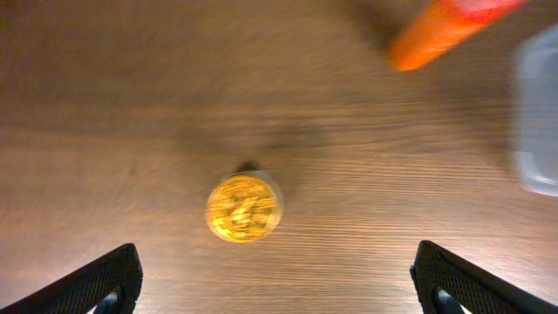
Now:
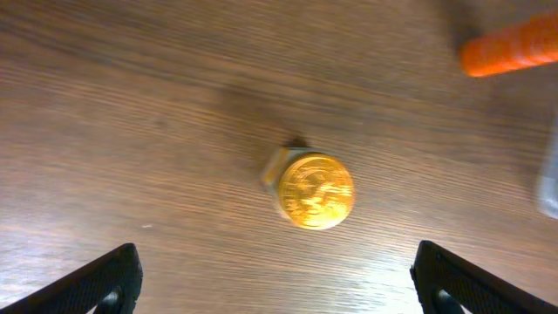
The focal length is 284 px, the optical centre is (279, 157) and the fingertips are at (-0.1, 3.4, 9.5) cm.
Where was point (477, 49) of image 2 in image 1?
[403, 43]
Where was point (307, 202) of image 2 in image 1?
[235, 218]
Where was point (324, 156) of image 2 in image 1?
[244, 176]
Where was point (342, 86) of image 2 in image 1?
[279, 109]
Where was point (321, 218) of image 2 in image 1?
[250, 230]
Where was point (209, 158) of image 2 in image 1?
[176, 193]
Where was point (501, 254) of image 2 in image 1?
[494, 242]
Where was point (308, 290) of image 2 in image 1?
[287, 302]
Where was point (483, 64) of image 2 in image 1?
[413, 55]
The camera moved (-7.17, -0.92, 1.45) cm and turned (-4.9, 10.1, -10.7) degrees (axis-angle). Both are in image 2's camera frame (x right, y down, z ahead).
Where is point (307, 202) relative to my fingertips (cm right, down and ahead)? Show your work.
Match in image 1: (235, 218)
Lens distortion: small
With the camera's turn undone = (235, 218) rotated by (4.9, -10.1, 10.7) degrees = (174, 181)
Shift in x = 174 - 307 = -133 px
Pixels from centre = 174 - 279 = -105 px
Depth = (focal length × move right - pixels from centre × move ahead) / shift = (284 × (-7.17) - (-105) × 1.45) / (-133) = (-2036.28 - (-152.25)) / (-133) = -1884.03 / (-133) = 14.2 cm
Right of the camera = (x - centre x) × depth / focal length = (307 - 279) × 14.2 / 284 = 1.4 cm
Down from the camera = (y - centre y) × depth / focal length = (202 - 157) × 14.2 / 284 = 2.2 cm
From the fingertips = (right, down, depth) - fingertips = (1.4, 2.2, 14.2) - (-0.1, 3.4, 9.5) = (1.5, -1.2, 4.7) cm
Would closing now pinch that exact spot? no
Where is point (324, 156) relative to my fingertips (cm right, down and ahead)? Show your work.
Match in image 1: (244, 176)
Lens distortion: small
With the camera's turn undone = (244, 176) rotated by (4.9, -10.1, 10.7) degrees = (191, 140)
Shift in x = 191 - 324 = -133 px
Pixels from centre = 191 - 279 = -88 px
Depth = (focal length × move right - pixels from centre × move ahead) / shift = (284 × (-7.17) - (-88) × 1.45) / (-133) = (-2036.28 - (-127.6)) / (-133) = -1908.68 / (-133) = 14.4 cm
Right of the camera = (x - centre x) × depth / focal length = (324 - 279) × 14.4 / 284 = 2.3 cm
Down from the camera = (y - centre y) × depth / focal length = (156 - 157) × 14.4 / 284 = -0.1 cm
From the fingertips = (right, down, depth) - fingertips = (2.3, -0.1, 14.4) - (-0.1, 3.4, 9.5) = (2.4, -3.5, 4.9) cm
Would closing now pinch that exact spot? no
